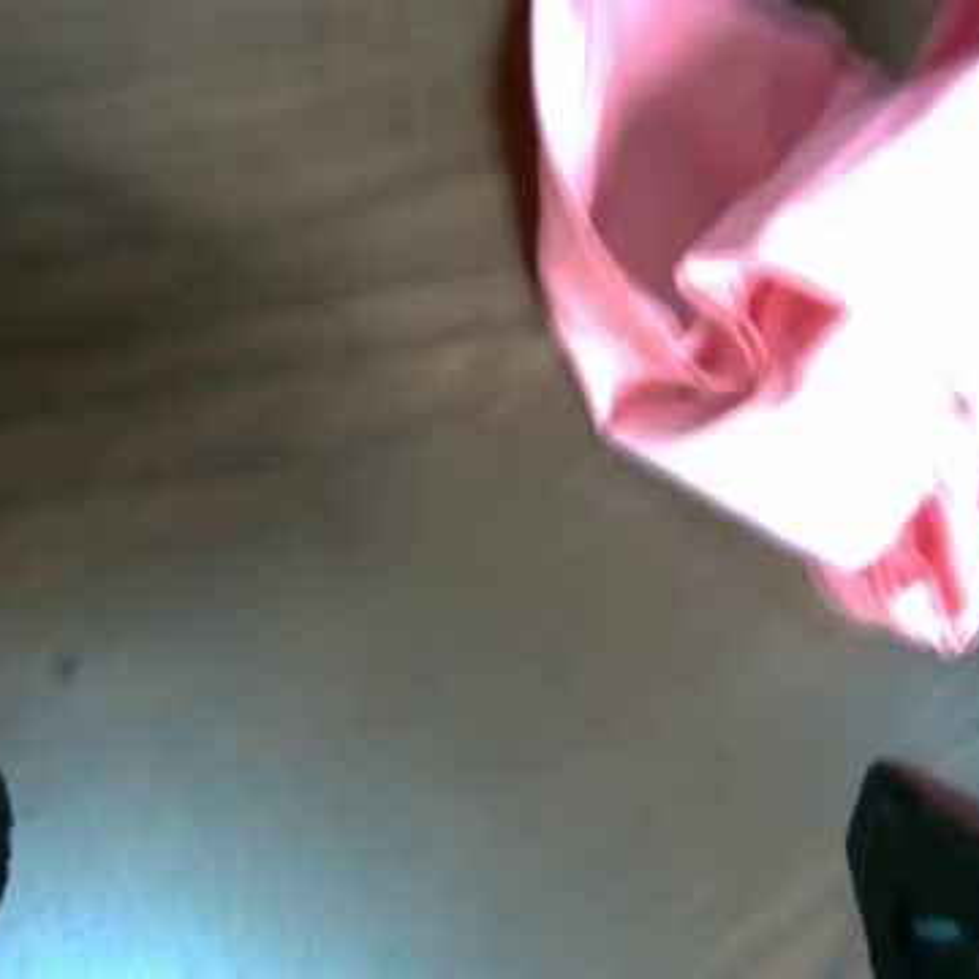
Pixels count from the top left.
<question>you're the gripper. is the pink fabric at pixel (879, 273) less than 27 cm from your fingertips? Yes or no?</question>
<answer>yes</answer>
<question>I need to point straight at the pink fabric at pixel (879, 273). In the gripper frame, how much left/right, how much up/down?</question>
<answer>right 11.0 cm / up 2.7 cm</answer>
